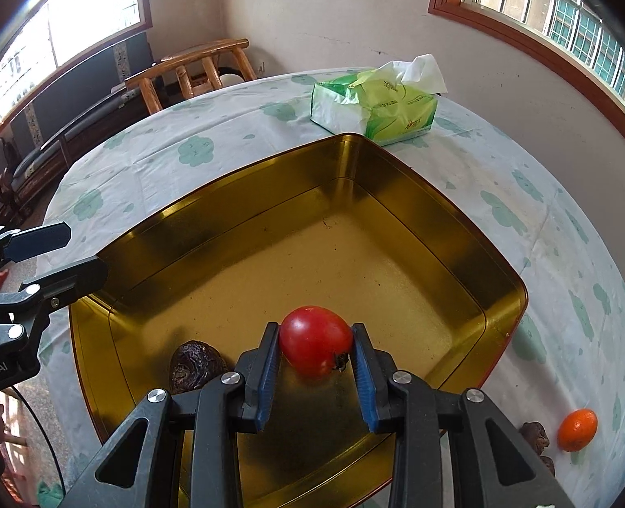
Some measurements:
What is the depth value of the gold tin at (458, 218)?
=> 14.1 centimetres
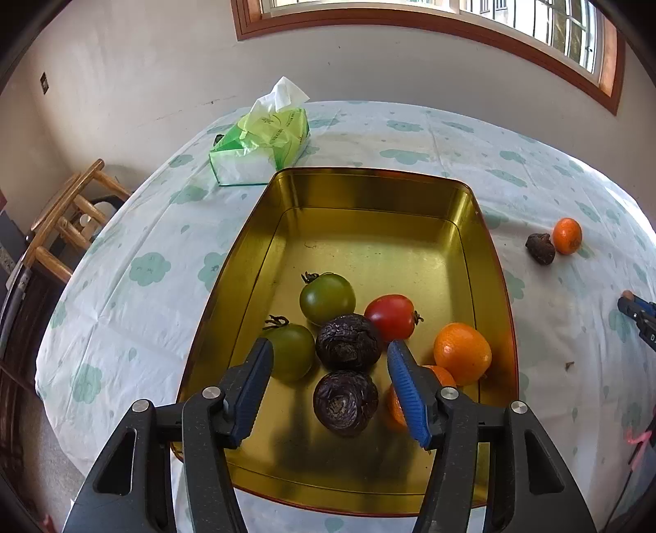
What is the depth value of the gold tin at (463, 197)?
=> 19.3 centimetres
